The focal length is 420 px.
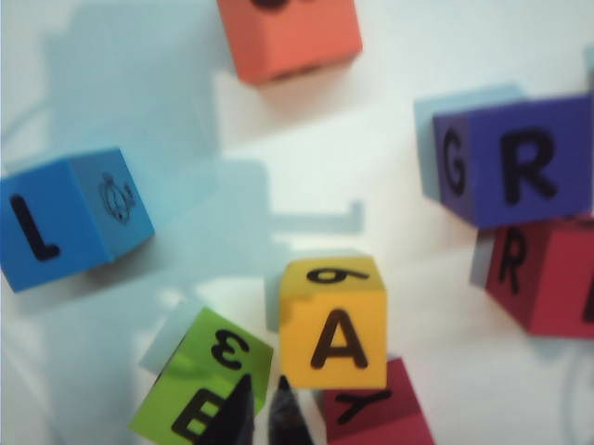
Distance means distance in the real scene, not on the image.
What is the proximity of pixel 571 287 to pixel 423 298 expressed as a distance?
7.6 cm

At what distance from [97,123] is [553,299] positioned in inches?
9.33

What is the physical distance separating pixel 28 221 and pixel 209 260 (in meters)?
0.089

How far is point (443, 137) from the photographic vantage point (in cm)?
20.4

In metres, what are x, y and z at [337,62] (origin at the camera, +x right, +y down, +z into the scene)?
(0.015, -0.073, 0.192)

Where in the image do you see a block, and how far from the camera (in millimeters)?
(333, 319), 192 millimeters

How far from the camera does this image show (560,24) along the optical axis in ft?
0.673

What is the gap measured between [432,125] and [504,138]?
0.052 m

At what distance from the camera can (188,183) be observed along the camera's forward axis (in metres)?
0.228

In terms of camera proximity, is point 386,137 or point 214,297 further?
point 214,297

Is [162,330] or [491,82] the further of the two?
[162,330]

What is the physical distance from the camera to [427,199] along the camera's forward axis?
228 mm

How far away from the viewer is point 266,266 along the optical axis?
0.240 meters

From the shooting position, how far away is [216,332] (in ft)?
0.758

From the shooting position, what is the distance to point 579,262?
0.599 feet

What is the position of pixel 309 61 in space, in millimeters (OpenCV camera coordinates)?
(2, -63, 164)

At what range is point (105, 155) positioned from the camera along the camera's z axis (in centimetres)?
20.7
